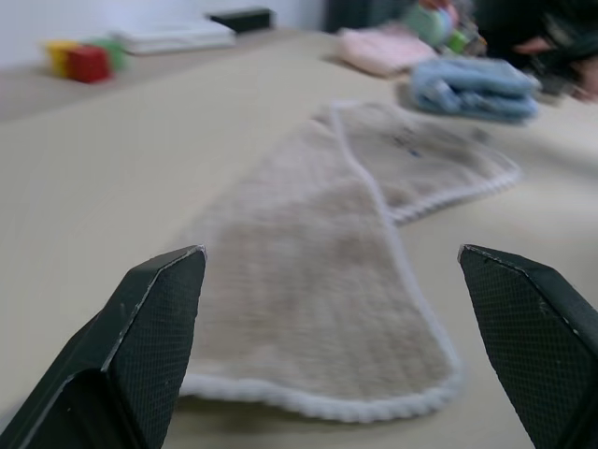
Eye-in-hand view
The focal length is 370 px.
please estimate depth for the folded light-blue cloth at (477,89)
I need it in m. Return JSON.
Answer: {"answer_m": 0.463}
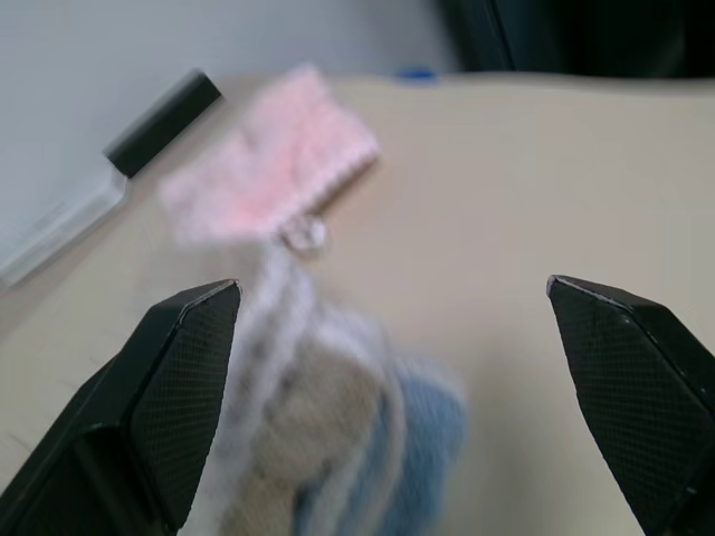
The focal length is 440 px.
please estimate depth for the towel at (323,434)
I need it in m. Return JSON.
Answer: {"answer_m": 0.127}
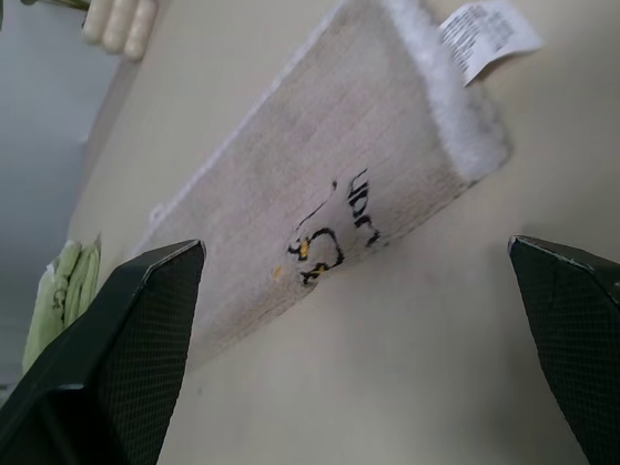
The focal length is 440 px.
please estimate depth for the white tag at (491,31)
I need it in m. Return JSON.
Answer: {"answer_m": 0.122}
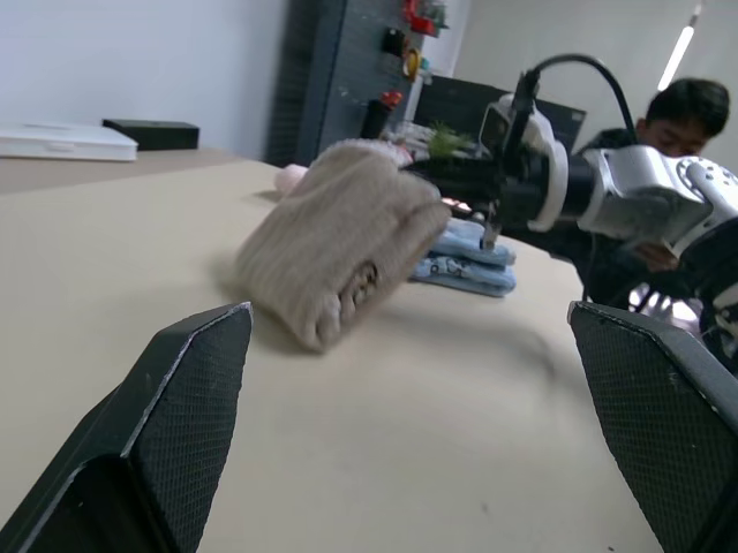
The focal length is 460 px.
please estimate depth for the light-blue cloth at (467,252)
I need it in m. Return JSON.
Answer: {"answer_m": 0.472}
